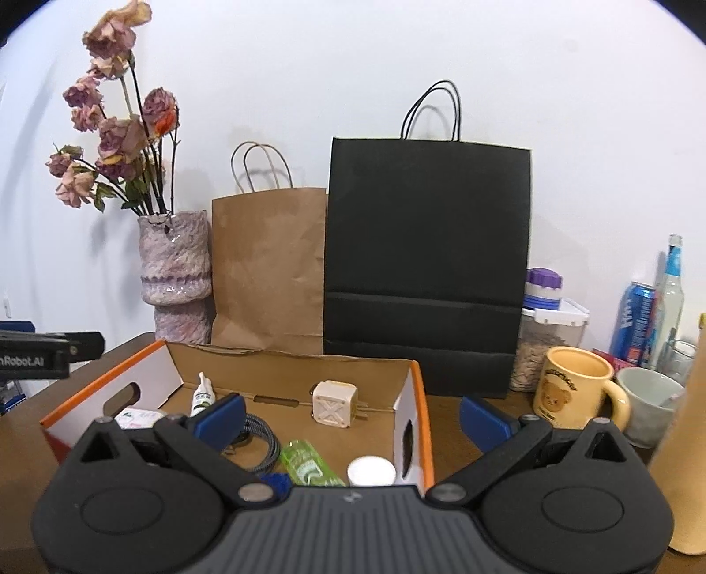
Is pixel (247, 281) in excess of 1000 mm from the lens?

no

In the actual world, pixel (577, 246) is how far from pixel (247, 281) (millimetres)? No need to be exact. Answer in a sentence.

Taking depth into account, pixel (577, 246) and pixel (247, 281) are 526 mm apart.

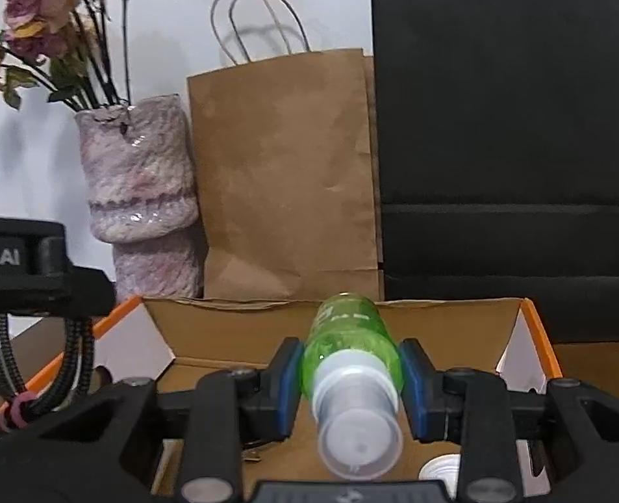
Is pixel (284, 104) in excess of 800 mm from the lens?

no

In the actual world, pixel (284, 104) is how far from pixel (404, 45) (millimetres)? No need to be exact. Answer in a sentence.

Taking depth into account, pixel (284, 104) and pixel (404, 45) are 141 mm apart.

